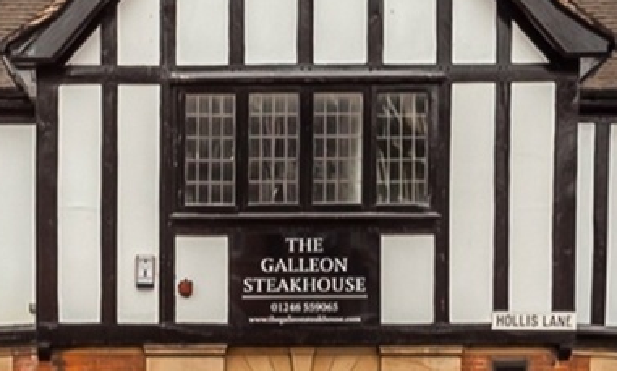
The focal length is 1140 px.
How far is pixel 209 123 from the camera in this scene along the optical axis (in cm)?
1267

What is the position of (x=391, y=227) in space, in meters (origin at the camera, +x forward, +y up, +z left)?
(12.75, -0.46, -0.90)

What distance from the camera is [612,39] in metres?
12.8

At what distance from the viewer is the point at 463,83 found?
1290cm

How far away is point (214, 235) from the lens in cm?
1261

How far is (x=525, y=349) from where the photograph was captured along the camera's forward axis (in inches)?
512

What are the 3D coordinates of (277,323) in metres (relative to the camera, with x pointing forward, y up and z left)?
(12.61, -1.52, 0.34)

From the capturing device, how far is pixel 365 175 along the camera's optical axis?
12743 mm

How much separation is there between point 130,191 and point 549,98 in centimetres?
477

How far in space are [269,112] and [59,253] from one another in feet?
9.28

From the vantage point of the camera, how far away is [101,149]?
1257cm

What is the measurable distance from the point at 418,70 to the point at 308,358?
11.2ft

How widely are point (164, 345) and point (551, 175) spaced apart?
469 cm

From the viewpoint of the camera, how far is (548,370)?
1304 centimetres

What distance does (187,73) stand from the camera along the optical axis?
41.3 feet

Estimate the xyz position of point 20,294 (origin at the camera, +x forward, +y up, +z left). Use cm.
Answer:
(1368, -133, 352)

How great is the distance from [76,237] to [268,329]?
92.9 inches

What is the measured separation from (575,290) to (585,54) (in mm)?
2780
